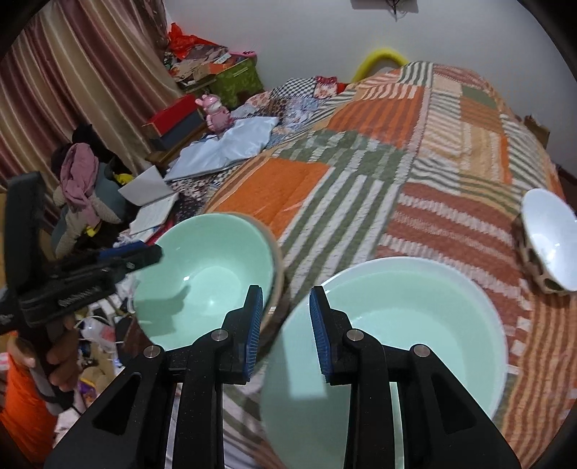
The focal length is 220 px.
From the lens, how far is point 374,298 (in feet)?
0.54

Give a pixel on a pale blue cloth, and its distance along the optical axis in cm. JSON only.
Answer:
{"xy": [230, 144], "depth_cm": 71.1}

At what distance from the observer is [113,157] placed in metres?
0.94

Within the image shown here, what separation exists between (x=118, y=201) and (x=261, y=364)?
1055 millimetres

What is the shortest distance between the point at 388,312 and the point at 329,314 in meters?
0.10

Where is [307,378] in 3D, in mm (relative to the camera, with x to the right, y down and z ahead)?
(19, 104, 143)

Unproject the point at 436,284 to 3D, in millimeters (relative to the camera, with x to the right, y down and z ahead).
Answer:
(124, 35, 145)

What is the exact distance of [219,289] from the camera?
0.711 feet

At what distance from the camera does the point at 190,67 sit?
4.083 feet

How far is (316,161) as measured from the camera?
1.055ft

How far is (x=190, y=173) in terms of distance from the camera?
0.70 meters

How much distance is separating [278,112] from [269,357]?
3.291ft

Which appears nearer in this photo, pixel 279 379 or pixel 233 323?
pixel 233 323

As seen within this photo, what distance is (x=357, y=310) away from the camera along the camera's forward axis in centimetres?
16.5

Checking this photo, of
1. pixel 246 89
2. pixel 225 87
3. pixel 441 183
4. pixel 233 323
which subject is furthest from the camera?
pixel 246 89

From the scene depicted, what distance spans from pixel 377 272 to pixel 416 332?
0.200 feet

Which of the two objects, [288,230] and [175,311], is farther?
[288,230]

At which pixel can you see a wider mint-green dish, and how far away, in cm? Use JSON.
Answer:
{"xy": [414, 332], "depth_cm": 14.2}

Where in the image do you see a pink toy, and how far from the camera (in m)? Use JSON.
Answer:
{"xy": [216, 113], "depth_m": 0.894}

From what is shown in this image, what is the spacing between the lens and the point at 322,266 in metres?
0.21
